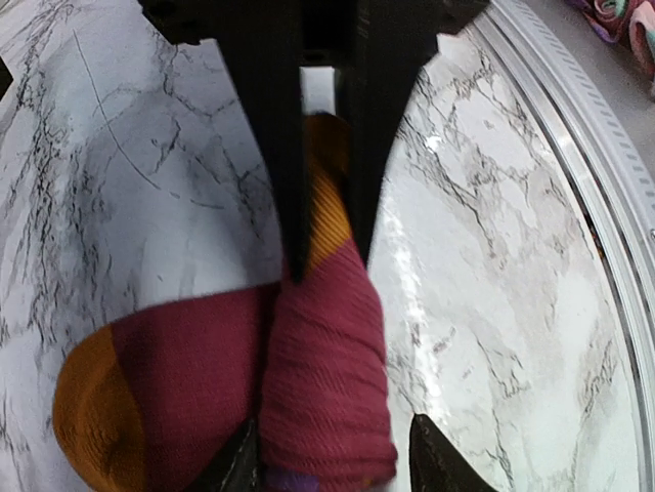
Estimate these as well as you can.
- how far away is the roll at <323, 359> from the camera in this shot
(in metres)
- ~0.08 m.
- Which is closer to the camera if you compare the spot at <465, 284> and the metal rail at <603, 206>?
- The spot at <465, 284>.
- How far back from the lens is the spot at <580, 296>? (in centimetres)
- ~13 cm.
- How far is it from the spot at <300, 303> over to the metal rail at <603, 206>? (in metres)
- ~0.19 m.
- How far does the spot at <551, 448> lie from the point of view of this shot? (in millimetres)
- ~107 mm.
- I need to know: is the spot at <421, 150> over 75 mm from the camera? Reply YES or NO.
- YES.
